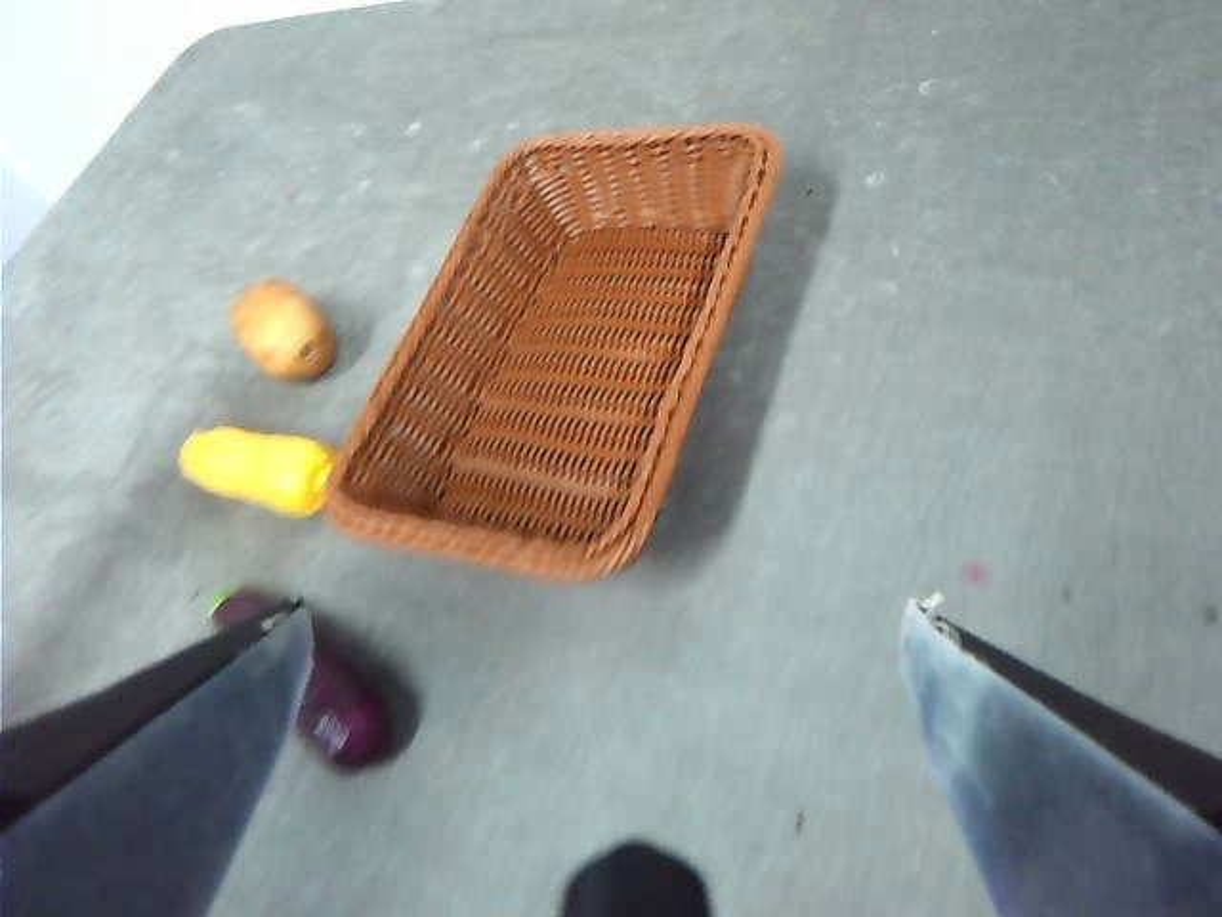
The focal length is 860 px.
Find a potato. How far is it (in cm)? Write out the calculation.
Location: (281, 329)
Edge pixels: (242, 291), (322, 371)
Size in the image = √((322 − 242)² + (371 − 291)²) = 113 px
Physical size ≈ 7.4 cm
Depth = focal length × physical size / size in the image = 860 × 7.4 / 113 = 56.3 cm
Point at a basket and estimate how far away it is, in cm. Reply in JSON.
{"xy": [516, 438], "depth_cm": 50.7}
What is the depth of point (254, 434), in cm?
55.5
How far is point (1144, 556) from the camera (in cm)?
36.5
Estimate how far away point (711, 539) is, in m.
0.435
